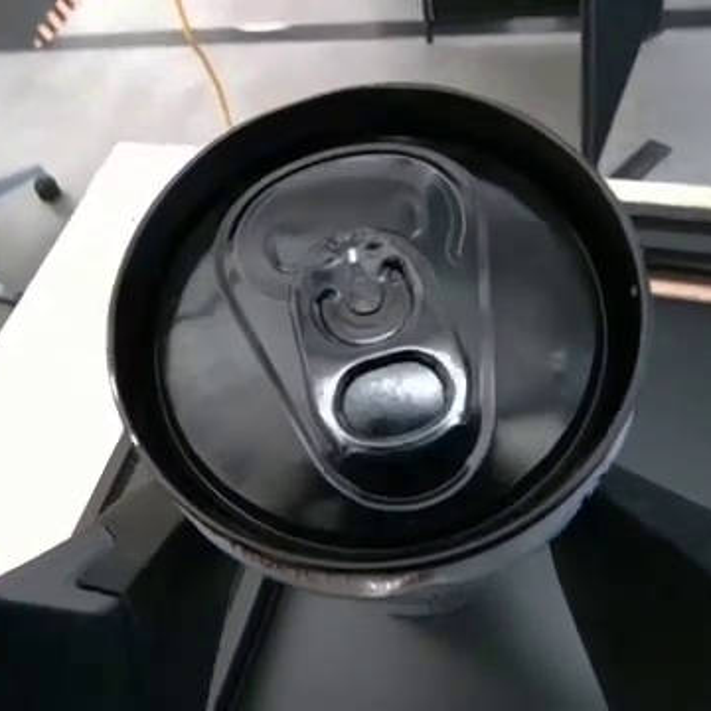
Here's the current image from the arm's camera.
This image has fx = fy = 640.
1. Which side of the fingers is the dark-topped can at (374, 326) on, and how far over? Reply in plain English.
It's 0.005 m left.
2. What's the depth to the dark-topped can at (374, 326)? Reply in plain English.
Approximately 0.067 m.
